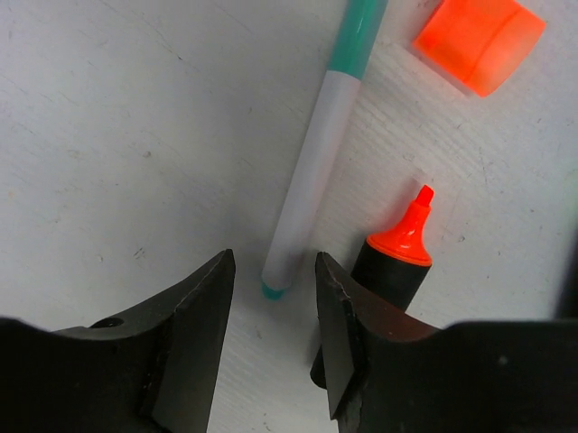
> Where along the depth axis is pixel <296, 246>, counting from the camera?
roughly 5.8 in
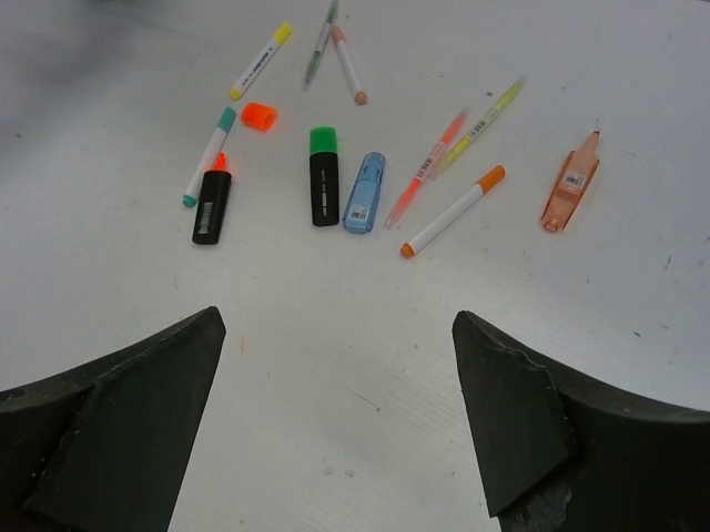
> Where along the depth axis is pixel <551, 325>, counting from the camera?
roughly 13.1 in
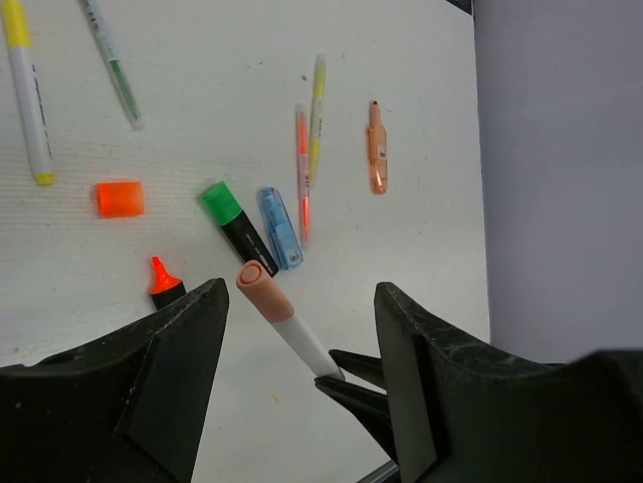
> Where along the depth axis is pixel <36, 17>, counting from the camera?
roughly 10.9 in
